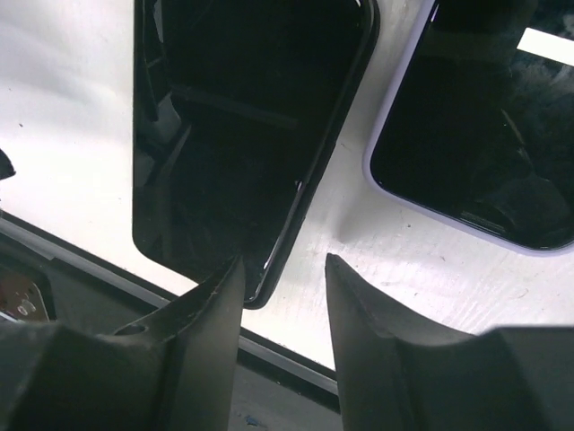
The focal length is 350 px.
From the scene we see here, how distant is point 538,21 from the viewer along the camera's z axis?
8.6 cm

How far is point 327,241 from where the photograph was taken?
0.16 meters

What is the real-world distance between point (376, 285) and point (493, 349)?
12.8cm

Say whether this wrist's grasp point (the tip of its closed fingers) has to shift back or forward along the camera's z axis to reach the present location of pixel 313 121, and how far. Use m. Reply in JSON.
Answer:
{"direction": "back", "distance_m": 0.027}

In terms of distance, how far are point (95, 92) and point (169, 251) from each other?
3.24 inches

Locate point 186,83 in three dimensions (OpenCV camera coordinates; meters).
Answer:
(-0.039, -0.052, 0.133)

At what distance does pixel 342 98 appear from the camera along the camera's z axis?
0.12m

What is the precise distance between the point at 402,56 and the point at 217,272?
9.1 centimetres

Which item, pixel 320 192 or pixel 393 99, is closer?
pixel 393 99

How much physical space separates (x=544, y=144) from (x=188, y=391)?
11.2 cm

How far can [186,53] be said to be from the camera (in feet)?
0.41

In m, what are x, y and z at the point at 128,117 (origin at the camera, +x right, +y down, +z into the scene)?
(-0.074, -0.048, 0.161)

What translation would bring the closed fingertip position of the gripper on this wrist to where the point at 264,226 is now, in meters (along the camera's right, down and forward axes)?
(-0.009, -0.015, 0.001)

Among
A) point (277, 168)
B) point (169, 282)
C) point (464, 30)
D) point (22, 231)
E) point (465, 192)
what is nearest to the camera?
point (464, 30)

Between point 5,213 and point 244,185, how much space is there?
20.9 cm

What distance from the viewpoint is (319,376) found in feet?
0.70

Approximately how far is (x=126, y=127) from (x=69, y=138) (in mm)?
43

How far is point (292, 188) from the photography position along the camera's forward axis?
137 mm

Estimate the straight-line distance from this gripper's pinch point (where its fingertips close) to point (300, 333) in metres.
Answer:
0.07

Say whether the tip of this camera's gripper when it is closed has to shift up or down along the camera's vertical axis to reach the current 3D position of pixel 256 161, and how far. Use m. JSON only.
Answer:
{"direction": "up", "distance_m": 0.041}

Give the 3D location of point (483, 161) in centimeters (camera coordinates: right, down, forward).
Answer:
(6.0, -1.8, 10.7)

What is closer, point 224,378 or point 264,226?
point 224,378

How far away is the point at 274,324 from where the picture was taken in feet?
0.66

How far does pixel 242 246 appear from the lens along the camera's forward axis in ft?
0.53

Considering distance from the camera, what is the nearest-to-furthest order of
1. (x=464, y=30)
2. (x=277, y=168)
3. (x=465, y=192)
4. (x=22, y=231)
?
(x=464, y=30)
(x=465, y=192)
(x=277, y=168)
(x=22, y=231)

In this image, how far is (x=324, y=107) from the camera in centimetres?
11.8
